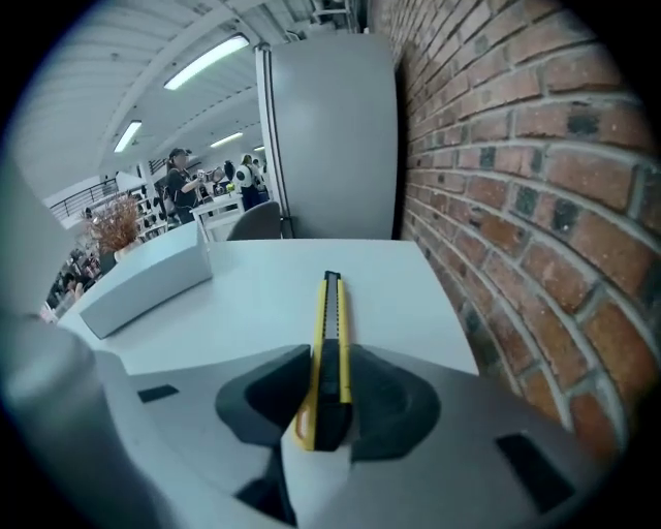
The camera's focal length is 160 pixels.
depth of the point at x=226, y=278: 22 cm
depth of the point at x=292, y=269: 23 cm
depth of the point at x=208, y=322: 15 cm
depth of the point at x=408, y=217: 68 cm
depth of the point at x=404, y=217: 74 cm
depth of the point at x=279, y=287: 20 cm
